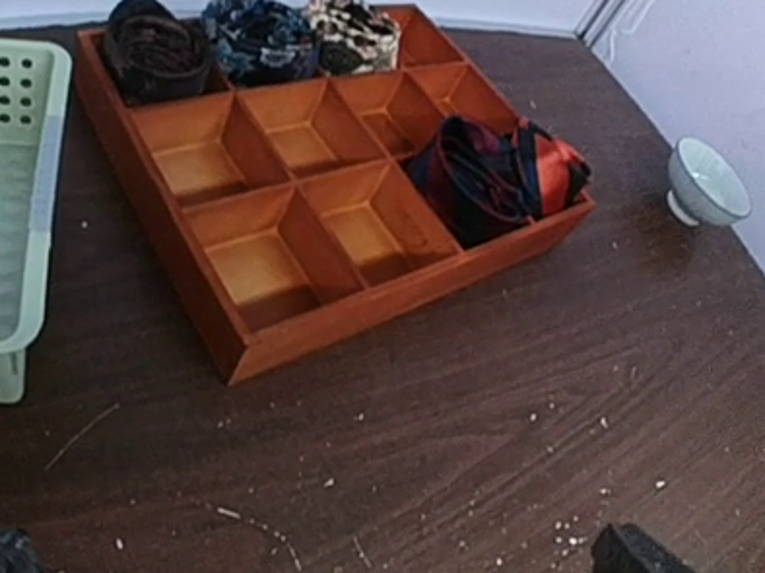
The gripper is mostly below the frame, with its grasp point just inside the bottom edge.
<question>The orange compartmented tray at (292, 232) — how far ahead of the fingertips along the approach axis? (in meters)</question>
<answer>Approx. 0.326 meters.</answer>
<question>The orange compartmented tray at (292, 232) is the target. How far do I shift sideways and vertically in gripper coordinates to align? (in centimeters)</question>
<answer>Left: 2.0 centimeters, down: 9.1 centimeters.</answer>
